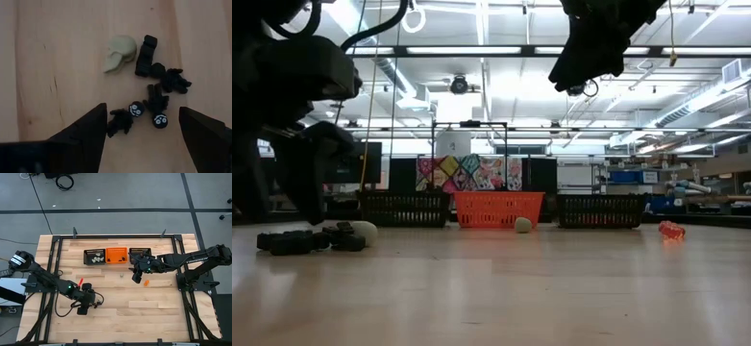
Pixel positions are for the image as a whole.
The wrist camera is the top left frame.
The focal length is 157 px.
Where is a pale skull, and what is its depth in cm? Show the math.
Location: (119, 53)
Edge pixels: (118, 68), (124, 35)
Size in pixels = √((124 - 118)² + (68 - 35)²) = 34 px
Real size ≈ 2.8 cm
Distance = focal length · real size / size in pixels = 157 · 2.8 / 34 = 12.9 cm
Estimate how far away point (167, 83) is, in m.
0.127
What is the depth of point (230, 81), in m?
0.140
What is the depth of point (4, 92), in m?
0.125
